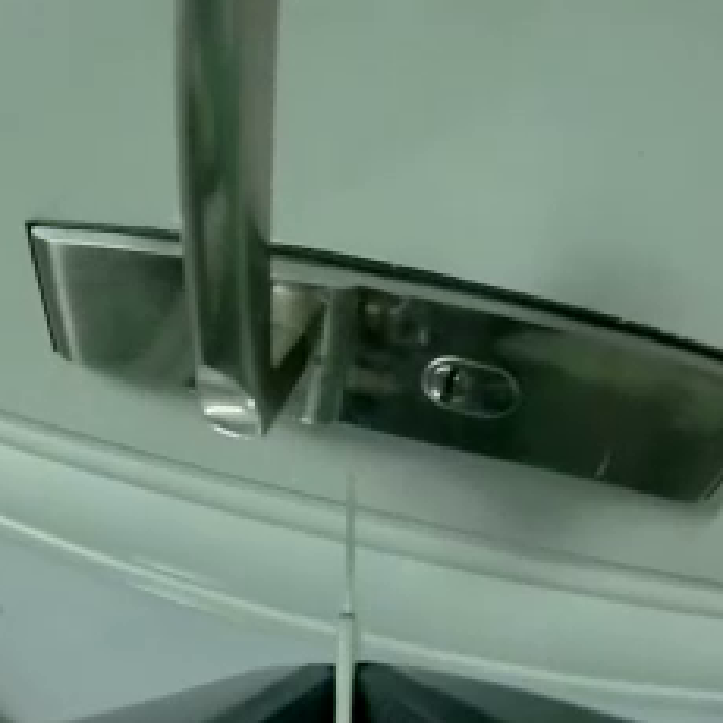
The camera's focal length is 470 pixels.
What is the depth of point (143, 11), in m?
0.120
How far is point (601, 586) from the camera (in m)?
0.241
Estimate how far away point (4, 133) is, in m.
0.153
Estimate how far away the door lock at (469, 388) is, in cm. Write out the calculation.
Actual size ≈ 3.8 cm
Endpoints: (424, 377), (521, 401)
Apparent size = √((521 − 424)² + (401 − 377)²) = 100 px
Distance = focal length × actual size / apparent size = 470 × 3.8 / 100 = 17.9 cm
